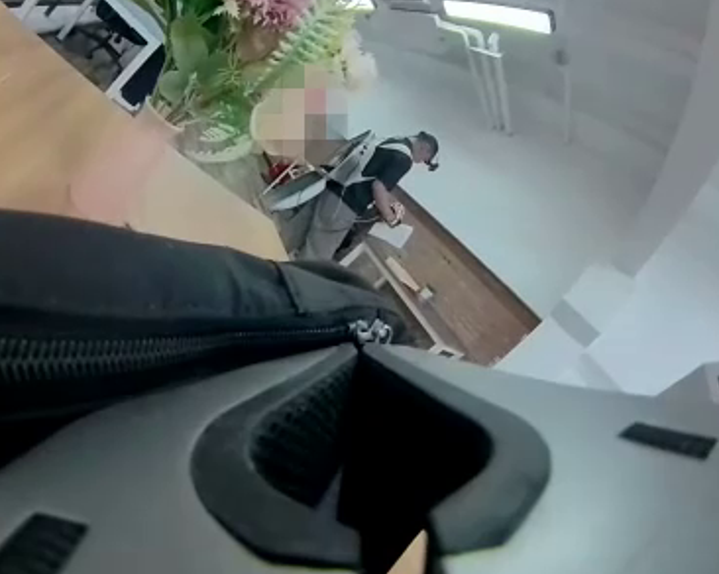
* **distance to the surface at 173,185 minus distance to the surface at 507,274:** -223 cm.
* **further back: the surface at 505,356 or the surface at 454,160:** The surface at 454,160.
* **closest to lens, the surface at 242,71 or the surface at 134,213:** The surface at 242,71.
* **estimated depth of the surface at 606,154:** 229 cm.
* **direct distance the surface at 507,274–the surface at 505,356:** 76 cm.
